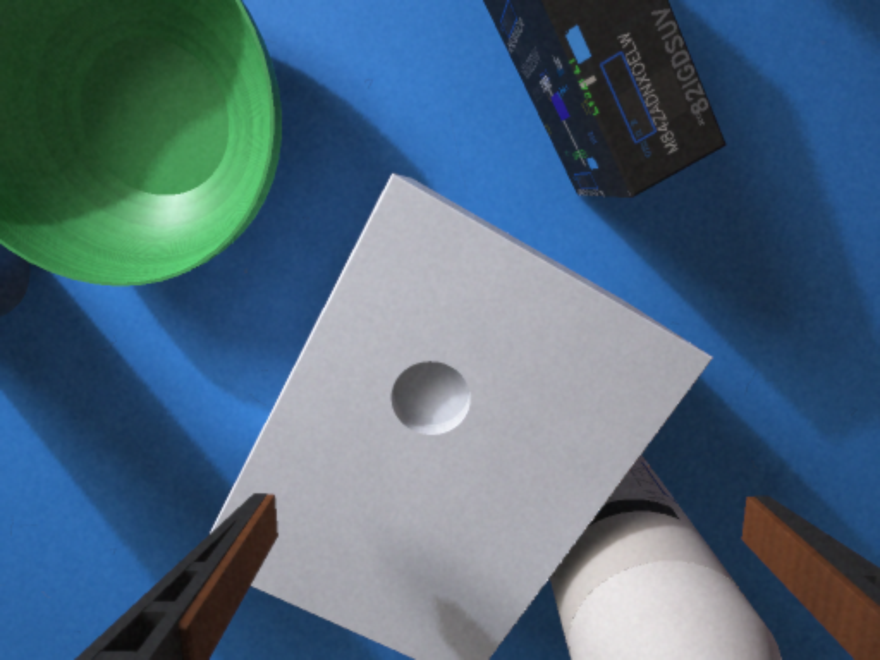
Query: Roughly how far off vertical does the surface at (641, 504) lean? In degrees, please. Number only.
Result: 0
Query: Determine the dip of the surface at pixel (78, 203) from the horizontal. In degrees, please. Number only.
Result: 37
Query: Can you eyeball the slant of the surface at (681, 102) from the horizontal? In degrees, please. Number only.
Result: 0
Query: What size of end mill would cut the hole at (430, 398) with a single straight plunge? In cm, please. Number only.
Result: 2
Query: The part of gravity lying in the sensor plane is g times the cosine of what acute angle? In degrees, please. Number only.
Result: 74
